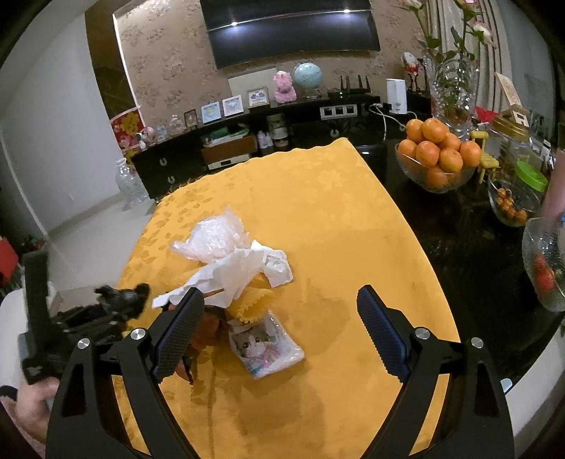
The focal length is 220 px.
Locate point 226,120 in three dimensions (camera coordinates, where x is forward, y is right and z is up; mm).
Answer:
(1153, -322, 669)

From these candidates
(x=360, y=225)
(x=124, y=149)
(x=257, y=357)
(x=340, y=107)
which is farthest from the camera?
(x=124, y=149)

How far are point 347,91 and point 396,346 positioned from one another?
150.6 centimetres

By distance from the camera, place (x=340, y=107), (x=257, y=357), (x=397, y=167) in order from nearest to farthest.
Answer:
(x=257, y=357) < (x=397, y=167) < (x=340, y=107)

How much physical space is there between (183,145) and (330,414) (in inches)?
57.02

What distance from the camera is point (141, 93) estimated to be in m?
1.227

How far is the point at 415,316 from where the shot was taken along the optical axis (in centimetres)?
19.0

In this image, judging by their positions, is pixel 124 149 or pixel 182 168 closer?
pixel 182 168

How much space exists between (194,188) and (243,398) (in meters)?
0.508

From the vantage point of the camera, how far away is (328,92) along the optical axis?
3.951ft

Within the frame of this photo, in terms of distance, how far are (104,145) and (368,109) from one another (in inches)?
88.12

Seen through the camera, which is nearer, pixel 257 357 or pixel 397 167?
pixel 257 357

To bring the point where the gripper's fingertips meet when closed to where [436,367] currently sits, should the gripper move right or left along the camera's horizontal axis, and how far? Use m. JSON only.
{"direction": "right", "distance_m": 0.051}

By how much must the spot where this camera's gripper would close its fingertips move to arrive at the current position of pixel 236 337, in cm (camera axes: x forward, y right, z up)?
(6.1, -4.4, -6.4)

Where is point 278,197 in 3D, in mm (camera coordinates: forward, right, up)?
(427, -5, 70)

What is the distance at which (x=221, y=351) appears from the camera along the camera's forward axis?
8.32 inches

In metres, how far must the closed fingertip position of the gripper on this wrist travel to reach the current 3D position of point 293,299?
0.129

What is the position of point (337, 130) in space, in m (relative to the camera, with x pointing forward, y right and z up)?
(1.169, 0.336, 0.611)

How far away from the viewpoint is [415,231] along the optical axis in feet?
0.969

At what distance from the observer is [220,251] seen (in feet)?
0.916

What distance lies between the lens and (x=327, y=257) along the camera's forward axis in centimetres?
28.6

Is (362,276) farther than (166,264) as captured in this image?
No

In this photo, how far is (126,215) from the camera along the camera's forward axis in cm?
150.2

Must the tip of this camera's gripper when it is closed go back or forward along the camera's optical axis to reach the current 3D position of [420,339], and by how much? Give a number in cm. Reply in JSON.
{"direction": "back", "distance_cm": 6.6}

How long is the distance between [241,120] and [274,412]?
143.2 cm

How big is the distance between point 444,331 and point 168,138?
1533mm

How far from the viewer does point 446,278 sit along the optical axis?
8.73 inches
